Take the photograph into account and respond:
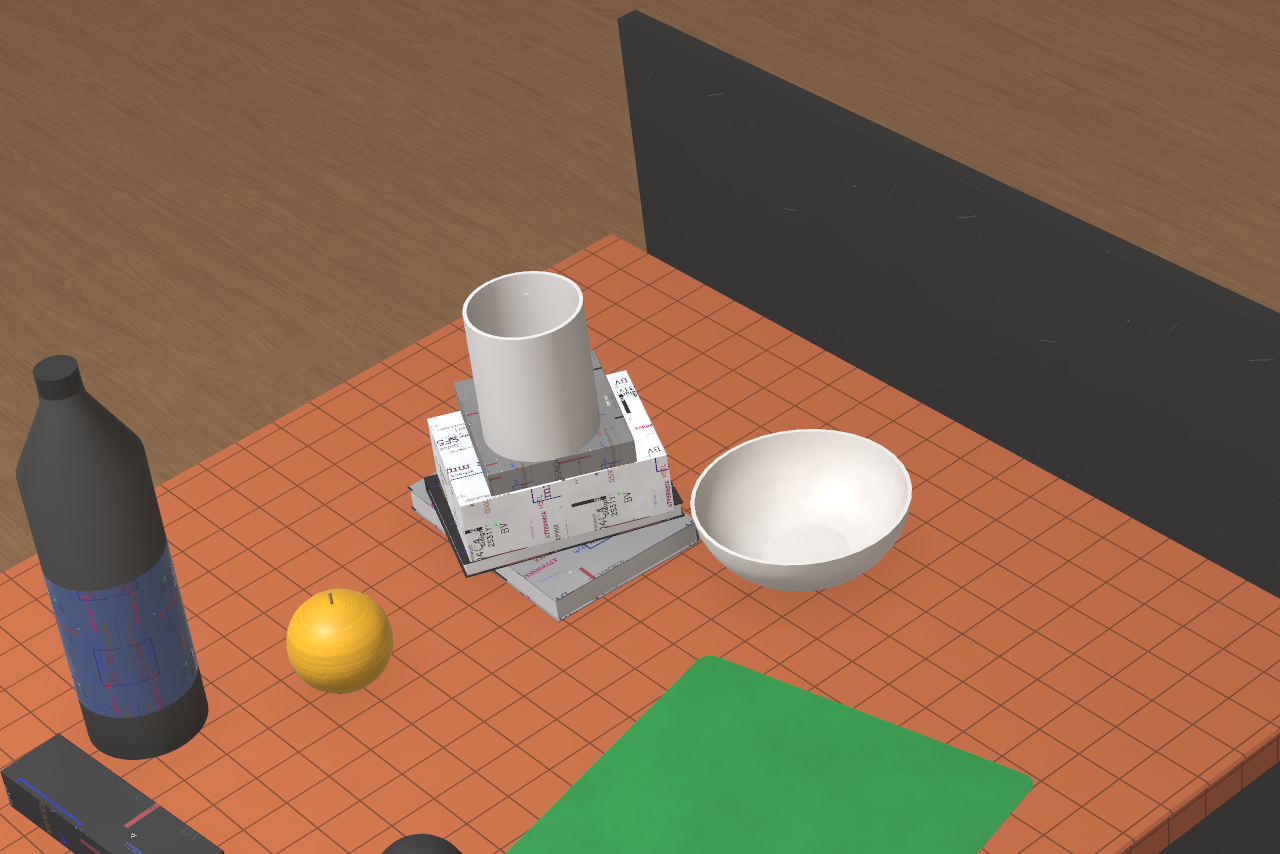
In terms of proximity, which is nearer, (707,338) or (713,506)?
(713,506)

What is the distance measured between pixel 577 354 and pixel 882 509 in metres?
0.27

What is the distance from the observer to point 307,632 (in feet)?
7.40

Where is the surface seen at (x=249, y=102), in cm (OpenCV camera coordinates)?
(-57.9, -48.1, 471.9)

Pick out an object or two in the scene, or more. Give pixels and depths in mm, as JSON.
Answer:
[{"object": "mug", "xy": [532, 365], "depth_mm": 2261}, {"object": "bottle", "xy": [108, 571], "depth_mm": 2159}]

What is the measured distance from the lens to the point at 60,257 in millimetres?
4425

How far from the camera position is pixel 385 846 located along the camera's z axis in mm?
2159

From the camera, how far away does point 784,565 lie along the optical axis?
226.5 cm

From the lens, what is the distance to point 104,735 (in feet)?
7.39

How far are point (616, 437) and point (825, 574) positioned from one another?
18.6cm

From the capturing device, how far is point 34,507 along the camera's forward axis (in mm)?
2138

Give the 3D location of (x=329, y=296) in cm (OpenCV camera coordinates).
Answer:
(-41.7, -17.5, 427.0)

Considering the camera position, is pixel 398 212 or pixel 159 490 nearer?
pixel 159 490

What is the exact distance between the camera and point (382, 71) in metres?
4.75

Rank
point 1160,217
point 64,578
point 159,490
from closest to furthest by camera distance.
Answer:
point 64,578
point 159,490
point 1160,217

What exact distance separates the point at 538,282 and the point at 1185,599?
1.704 feet

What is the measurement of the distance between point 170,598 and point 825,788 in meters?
0.47

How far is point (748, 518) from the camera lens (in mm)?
2385
